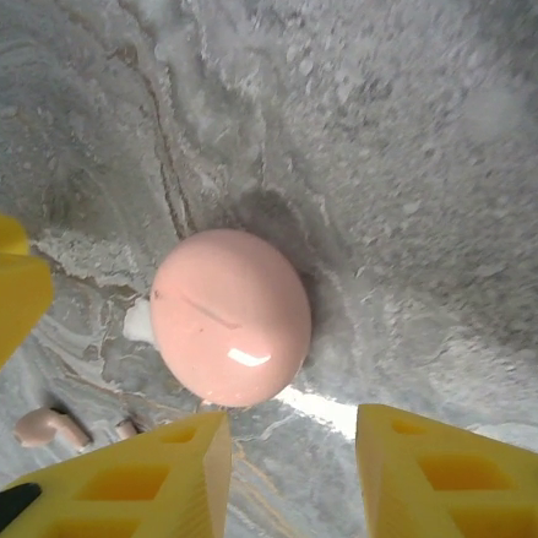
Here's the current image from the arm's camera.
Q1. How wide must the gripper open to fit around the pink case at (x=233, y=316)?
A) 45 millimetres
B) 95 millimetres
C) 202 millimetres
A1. A

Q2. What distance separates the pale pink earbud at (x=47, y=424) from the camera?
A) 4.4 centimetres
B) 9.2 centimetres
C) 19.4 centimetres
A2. C

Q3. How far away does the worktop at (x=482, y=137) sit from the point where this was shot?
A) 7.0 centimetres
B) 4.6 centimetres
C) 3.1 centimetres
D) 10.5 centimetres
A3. D

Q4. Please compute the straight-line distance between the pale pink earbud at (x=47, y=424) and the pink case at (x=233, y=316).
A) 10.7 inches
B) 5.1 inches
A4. B

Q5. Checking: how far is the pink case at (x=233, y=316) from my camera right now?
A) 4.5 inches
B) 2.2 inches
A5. A

